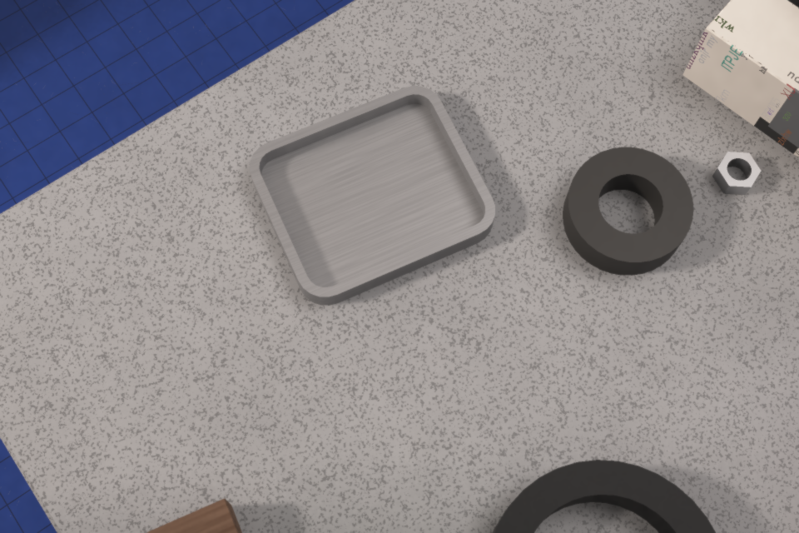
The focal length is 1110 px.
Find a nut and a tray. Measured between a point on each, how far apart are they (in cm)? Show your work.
Nut: pixel (741, 164), depth ~ 57.3 cm
Tray: pixel (371, 194), depth ~ 56.7 cm
Offset across the image ~ 19.2 cm
Depth offset = 57.3 - 56.7 = 0.6 cm
Distance = sqrt(offset across the image**2 + depth offset**2) = sqrt(19.2**2 + 0.6**2) = 19.2 cm
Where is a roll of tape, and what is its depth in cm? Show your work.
Pixel: (642, 181)
Opposite edges: (598, 268), (655, 154)
Span in the image = sqrt((655 - 598)**2 + (268 - 154)**2) = 127 px
Actual span ~ 6.5 cm
Depth = focal length * actual span / span in the image = 1110 * 6.5 / 127 = 56.8 cm
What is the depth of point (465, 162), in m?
0.563
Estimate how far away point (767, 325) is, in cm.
54.8
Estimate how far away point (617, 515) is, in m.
0.516
